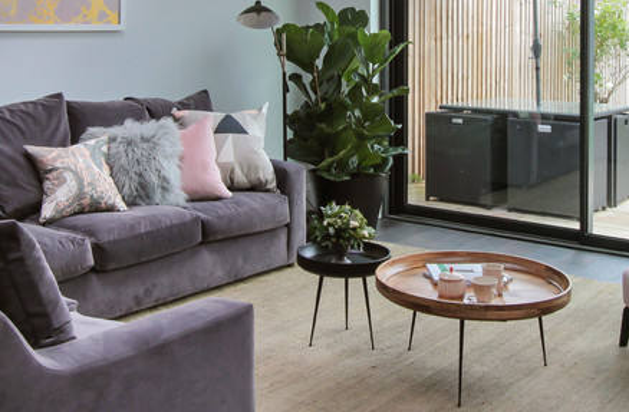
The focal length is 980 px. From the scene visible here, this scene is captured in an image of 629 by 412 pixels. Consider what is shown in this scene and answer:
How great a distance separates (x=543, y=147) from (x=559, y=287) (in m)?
2.56

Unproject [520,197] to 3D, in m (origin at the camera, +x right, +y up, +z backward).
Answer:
(1.34, 0.06, -6.32)

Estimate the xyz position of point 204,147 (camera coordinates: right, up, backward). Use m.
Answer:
(-0.57, 0.31, -5.14)

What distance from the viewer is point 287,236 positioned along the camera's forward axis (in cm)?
541

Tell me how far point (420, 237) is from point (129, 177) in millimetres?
2132

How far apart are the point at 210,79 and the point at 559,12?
221 cm

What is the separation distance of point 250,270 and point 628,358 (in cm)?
199

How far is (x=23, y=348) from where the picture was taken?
2.22 metres

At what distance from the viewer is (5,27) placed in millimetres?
4874

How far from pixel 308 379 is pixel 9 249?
5.80 ft

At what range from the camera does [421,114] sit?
668 centimetres

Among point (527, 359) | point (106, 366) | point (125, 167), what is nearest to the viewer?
point (106, 366)

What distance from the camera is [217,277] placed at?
498 centimetres

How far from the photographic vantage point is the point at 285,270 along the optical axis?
5395 millimetres

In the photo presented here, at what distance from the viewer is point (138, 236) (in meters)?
4.39

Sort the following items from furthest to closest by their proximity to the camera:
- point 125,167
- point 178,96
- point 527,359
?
1. point 178,96
2. point 125,167
3. point 527,359

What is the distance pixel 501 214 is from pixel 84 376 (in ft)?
14.6

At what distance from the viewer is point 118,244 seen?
14.1ft

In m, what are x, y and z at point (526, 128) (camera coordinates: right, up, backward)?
(1.36, 0.50, -6.22)

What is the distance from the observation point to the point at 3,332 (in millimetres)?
2165

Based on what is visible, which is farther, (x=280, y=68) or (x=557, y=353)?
(x=280, y=68)

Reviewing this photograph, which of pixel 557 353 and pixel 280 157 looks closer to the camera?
pixel 557 353

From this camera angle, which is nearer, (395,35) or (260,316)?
(260,316)
